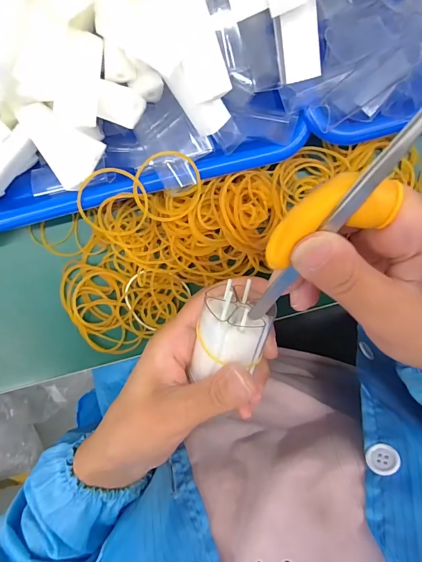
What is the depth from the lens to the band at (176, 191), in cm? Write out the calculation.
Opposite edges: (166, 151), (166, 221)
Physical span parallel to the image plane ≈ 4.5 cm
Span in pixels = 221 − 151 = 70 px
Focal length ≈ 350 px
Depth = focal length × physical span ÷ span in pixels = 350 × 4.5 ÷ 70 = 22.5 cm
